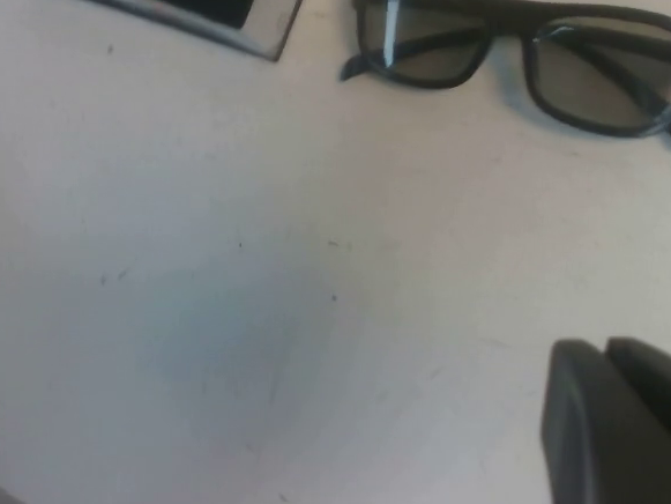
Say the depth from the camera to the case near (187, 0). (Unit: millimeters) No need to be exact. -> It's 335 millimeters away.
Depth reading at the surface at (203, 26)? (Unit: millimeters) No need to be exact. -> Roughly 340 millimeters from the viewpoint.
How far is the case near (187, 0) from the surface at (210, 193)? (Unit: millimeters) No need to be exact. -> They're about 92 millimeters apart.
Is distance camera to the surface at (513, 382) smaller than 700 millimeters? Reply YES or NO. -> YES
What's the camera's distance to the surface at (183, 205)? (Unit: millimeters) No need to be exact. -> About 350 millimeters from the camera.
